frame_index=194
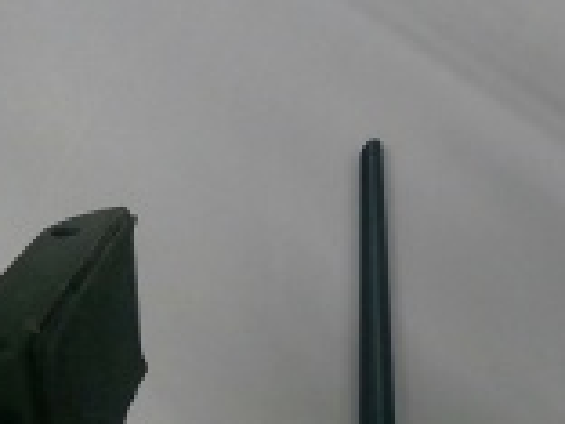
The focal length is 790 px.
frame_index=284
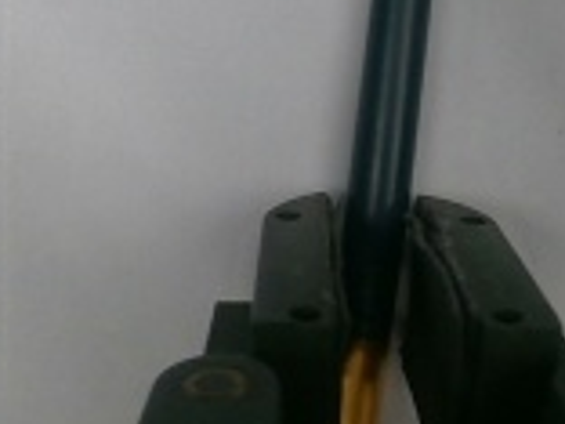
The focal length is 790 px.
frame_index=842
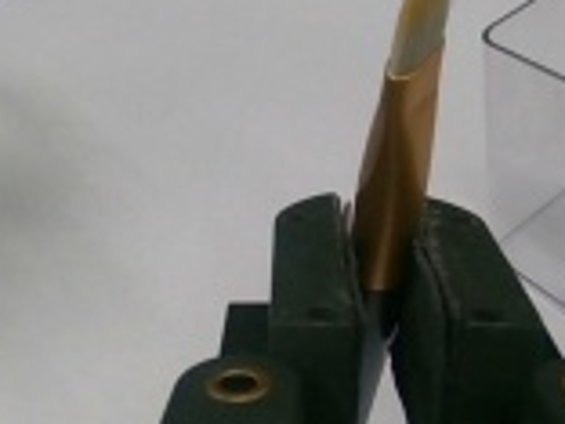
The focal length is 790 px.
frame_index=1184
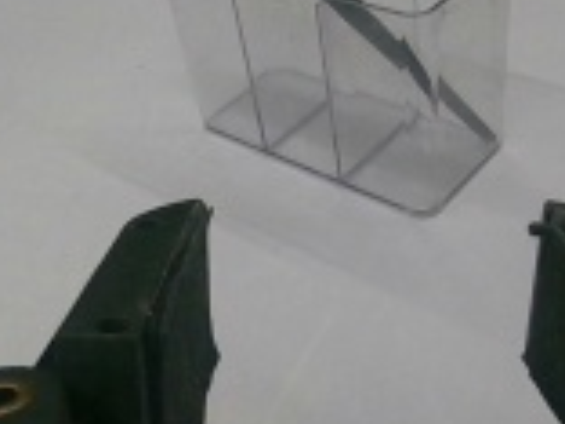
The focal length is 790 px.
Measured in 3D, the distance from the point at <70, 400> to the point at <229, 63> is 25.9cm.
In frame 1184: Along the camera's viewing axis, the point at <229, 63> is 32.2cm out.
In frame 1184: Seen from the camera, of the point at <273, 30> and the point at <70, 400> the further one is the point at <273, 30>.
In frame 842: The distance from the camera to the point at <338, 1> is 45.9cm.
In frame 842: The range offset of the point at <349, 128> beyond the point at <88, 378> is 7.4cm.
